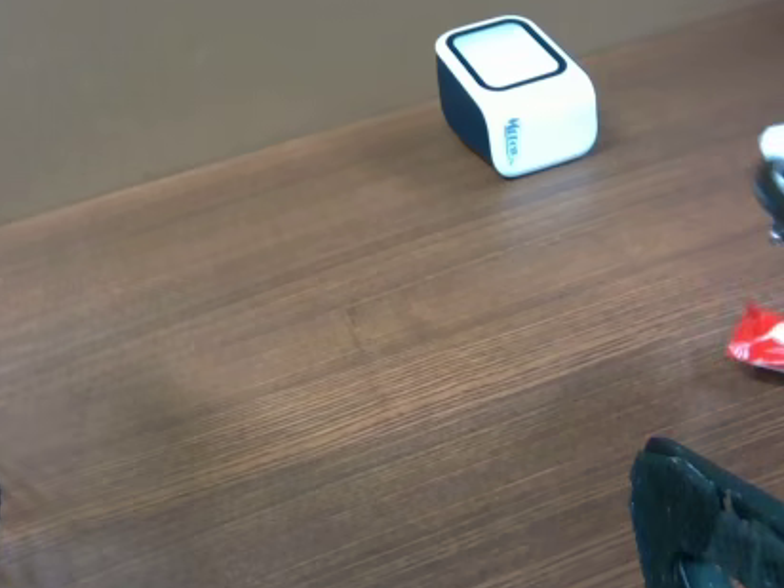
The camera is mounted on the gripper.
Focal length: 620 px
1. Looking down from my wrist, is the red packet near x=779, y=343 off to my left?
No.
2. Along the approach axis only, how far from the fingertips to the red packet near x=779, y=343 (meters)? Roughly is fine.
0.16m.
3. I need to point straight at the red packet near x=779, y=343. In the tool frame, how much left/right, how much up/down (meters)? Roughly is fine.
Right by 0.21m, then down by 0.09m.
